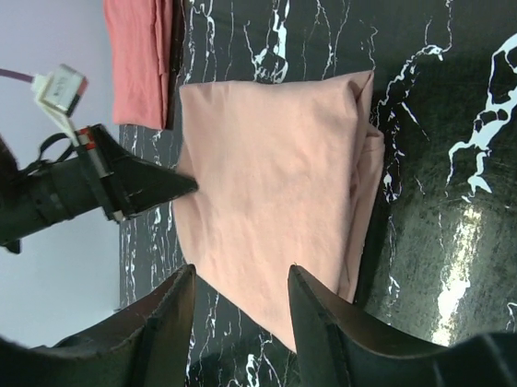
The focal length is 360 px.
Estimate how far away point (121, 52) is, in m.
0.64
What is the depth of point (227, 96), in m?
0.33
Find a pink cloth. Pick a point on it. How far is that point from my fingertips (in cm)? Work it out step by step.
Where the fingertips would meet: at (240, 272), depth ≈ 14.9 cm
Pink cloth: at (283, 158), depth ≈ 28.1 cm
Ahead = object depth - fingertip depth = 28.1 - 14.9 = 13.2 cm
Right of the fingertips ≈ 3.2 cm
Down from the fingertips ≈ -7.1 cm
Distance = √(ahead² + right² + down²) = √(13.2² + 3.2² + (-7.1)²) = 15.3 cm
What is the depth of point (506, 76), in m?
0.18
